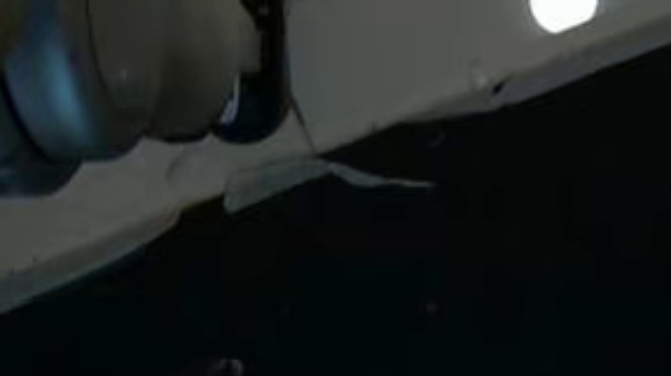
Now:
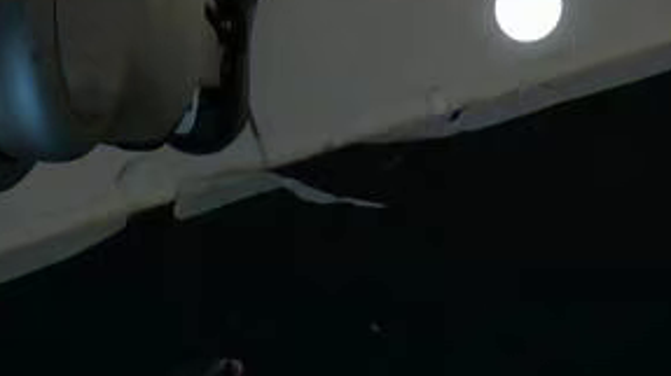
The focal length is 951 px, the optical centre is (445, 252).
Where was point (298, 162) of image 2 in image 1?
[344, 146]
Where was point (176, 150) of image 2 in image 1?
[221, 140]
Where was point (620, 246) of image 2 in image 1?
out of view
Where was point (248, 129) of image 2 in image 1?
[293, 115]
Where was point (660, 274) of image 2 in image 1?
out of view
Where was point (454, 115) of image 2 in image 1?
[497, 88]
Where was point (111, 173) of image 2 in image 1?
[161, 169]
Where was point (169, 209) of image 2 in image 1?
[219, 202]
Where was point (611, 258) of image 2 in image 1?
[667, 223]
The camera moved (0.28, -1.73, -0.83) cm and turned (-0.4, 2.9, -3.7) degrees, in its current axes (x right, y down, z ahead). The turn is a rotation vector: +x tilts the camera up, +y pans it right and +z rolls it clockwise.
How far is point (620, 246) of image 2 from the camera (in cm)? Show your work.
Same point in image 1: out of view, so can't triangulate
Depth by eye ~ 59.4 cm
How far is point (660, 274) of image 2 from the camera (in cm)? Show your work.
Same point in image 1: out of view, so can't triangulate
Depth by eye ~ 59.9 cm
